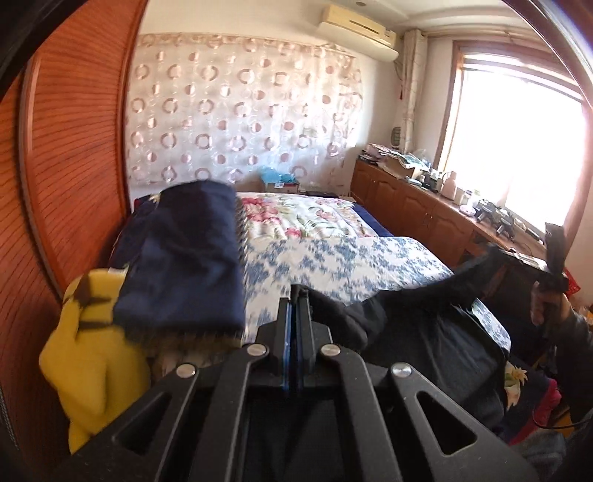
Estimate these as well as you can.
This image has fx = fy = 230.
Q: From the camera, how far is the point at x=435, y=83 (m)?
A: 1.518 m
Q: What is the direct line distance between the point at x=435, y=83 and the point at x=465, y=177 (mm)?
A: 1032 mm
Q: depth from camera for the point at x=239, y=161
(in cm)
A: 199.2 cm
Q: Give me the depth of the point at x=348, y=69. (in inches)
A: 68.0 in
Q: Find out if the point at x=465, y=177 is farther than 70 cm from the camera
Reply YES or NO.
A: YES
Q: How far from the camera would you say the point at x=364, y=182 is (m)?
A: 2.278 m
